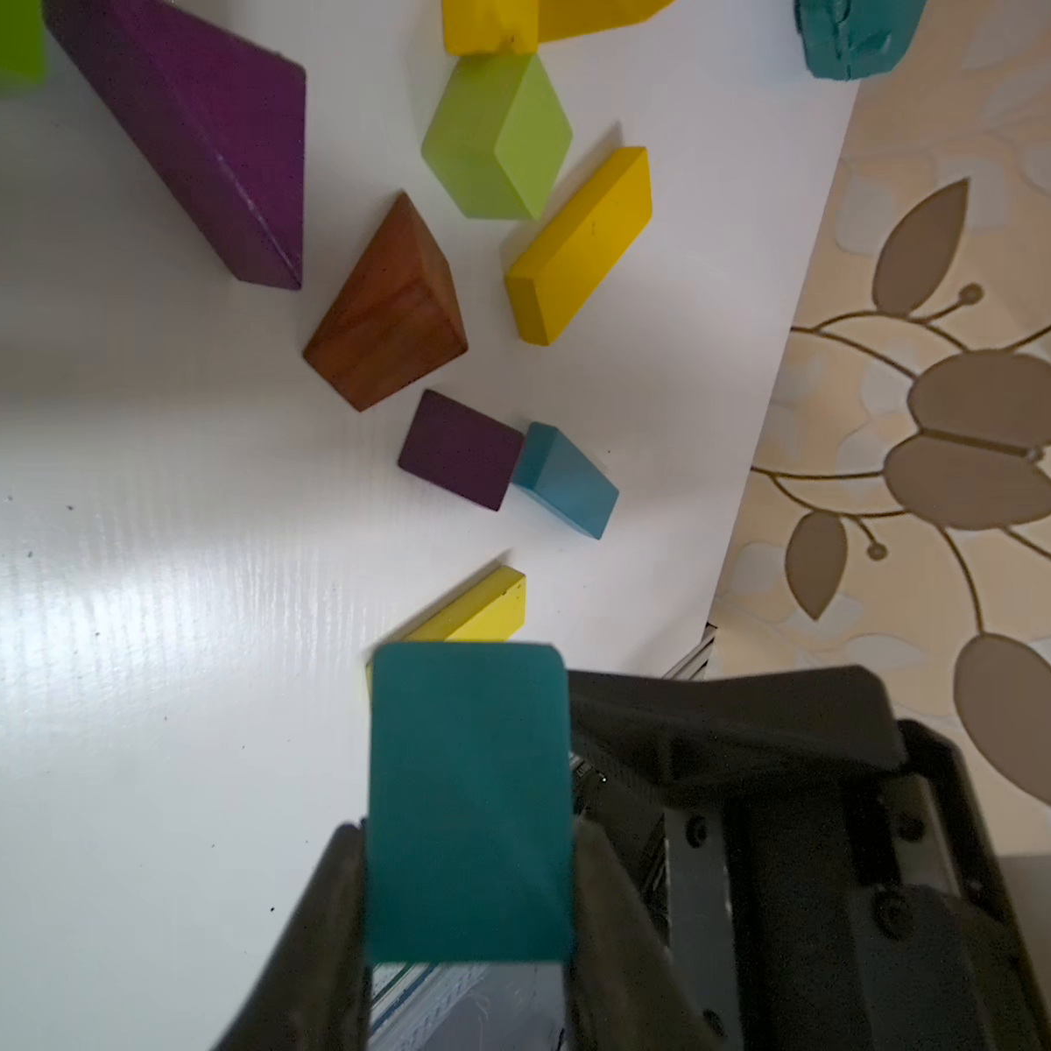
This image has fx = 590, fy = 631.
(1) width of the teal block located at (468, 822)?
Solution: 2.8 centimetres.
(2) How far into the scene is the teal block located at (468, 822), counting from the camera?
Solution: 7.9 centimetres.
